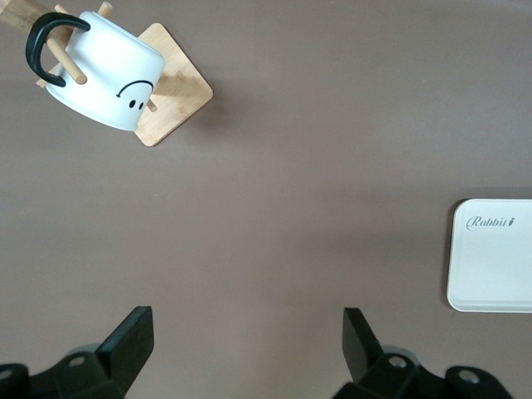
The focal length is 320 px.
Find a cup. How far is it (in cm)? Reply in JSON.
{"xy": [122, 68], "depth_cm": 30.8}
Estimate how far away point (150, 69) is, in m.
0.325
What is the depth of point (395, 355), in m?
0.109
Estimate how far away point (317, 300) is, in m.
0.635
